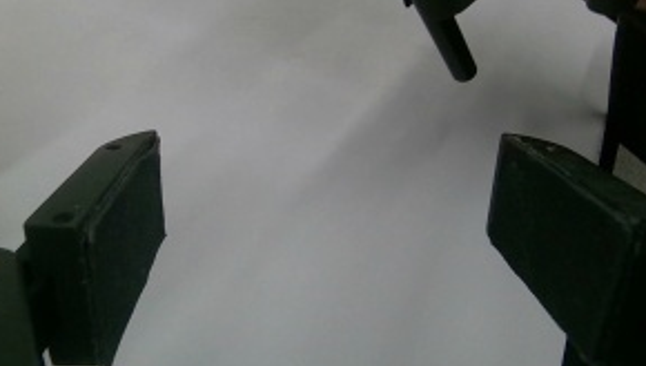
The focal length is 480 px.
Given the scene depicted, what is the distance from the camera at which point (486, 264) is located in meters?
0.259

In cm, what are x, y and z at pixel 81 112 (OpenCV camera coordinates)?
(-10.8, -3.1, 20.4)

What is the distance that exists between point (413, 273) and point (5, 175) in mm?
183

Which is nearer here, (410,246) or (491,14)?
(410,246)

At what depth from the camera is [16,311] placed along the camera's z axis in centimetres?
5.8

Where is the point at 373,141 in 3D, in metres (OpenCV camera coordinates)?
(0.027, -0.023, 0.273)

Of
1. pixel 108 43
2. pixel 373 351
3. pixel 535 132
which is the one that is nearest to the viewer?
pixel 373 351

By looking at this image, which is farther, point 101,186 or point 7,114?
point 7,114

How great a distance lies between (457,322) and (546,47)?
273mm

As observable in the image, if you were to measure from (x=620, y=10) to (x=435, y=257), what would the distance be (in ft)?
0.502

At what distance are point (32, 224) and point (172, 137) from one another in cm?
15.7

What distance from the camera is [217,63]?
0.254 meters

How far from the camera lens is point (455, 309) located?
23.7cm

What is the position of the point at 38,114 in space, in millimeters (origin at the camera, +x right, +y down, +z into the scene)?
(-122, -29, 195)

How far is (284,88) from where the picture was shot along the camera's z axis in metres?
0.265

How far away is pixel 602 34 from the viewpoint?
0.468 m

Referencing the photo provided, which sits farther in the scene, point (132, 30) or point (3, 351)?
point (132, 30)

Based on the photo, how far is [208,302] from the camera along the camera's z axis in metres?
0.188

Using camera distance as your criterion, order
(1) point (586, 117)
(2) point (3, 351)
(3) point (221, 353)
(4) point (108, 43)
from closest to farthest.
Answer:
(2) point (3, 351) < (3) point (221, 353) < (4) point (108, 43) < (1) point (586, 117)

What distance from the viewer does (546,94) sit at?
36.7 centimetres

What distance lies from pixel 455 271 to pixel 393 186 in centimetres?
5.2

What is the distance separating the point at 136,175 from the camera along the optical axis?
87 millimetres

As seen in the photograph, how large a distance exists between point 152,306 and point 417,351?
11.5cm
